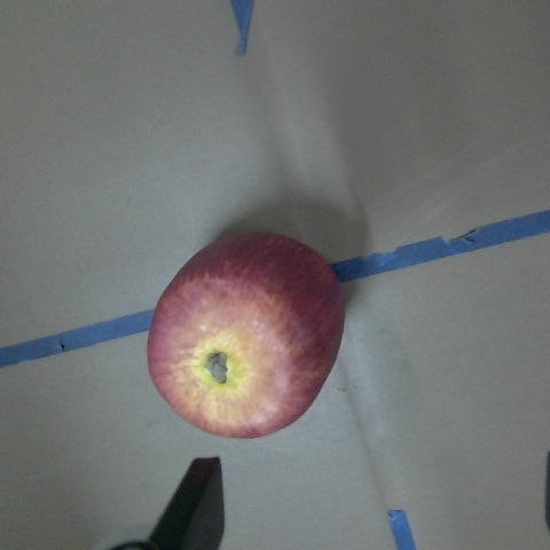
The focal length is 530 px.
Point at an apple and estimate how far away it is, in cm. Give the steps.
Position in the image: (249, 321)
Edges: (198, 427), (292, 238)
Apparent size = sqrt((292 - 198)**2 + (427 - 238)**2) = 211 px
True size ~ 8.3 cm
Distance from the camera = focal length * true size / apparent size = 530 * 8.3 / 211 = 20.8 cm
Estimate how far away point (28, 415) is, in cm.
28.0
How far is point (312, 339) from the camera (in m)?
0.20
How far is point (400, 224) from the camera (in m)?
0.23
